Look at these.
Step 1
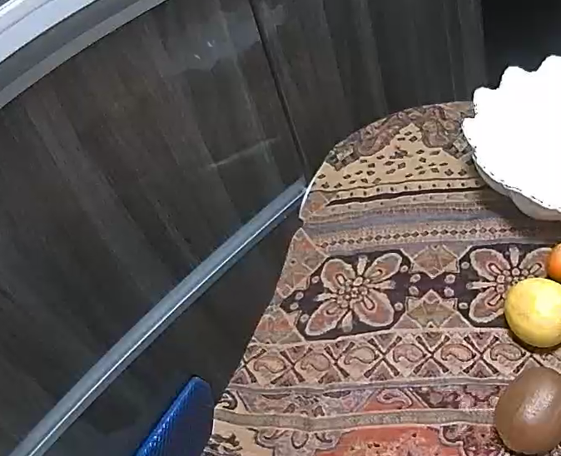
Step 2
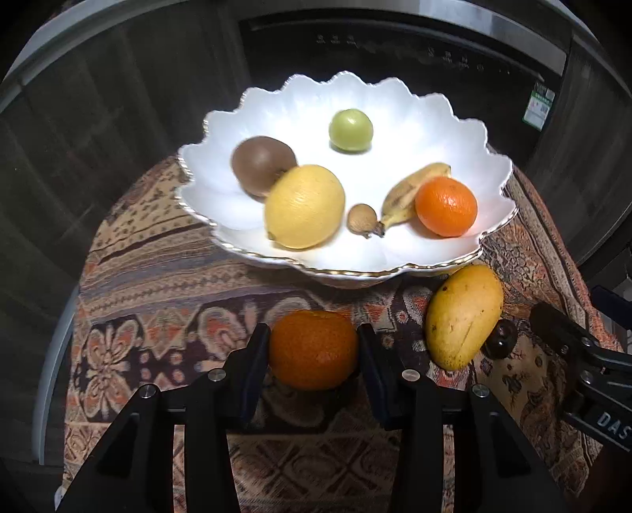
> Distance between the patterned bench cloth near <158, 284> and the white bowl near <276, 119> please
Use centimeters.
Going straight from the patterned bench cloth near <158, 284> to the white bowl near <276, 119> covers 21.6 centimeters.
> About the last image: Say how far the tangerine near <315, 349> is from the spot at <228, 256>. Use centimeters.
Taking depth into account, the tangerine near <315, 349> and the spot at <228, 256> are 12.9 centimeters apart.
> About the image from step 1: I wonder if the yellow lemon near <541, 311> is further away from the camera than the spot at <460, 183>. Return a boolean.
false
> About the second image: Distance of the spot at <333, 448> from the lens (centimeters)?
Relative to the camera, the spot at <333, 448> sits at a depth of 12.0 centimeters.
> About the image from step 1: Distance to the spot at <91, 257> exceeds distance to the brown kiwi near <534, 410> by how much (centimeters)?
Subtracting the depth of the brown kiwi near <534, 410> from that of the spot at <91, 257> gives 25.4 centimeters.
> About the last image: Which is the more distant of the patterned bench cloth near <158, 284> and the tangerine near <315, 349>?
Comparing the patterned bench cloth near <158, 284> with the tangerine near <315, 349>, the object at greater depth is the patterned bench cloth.
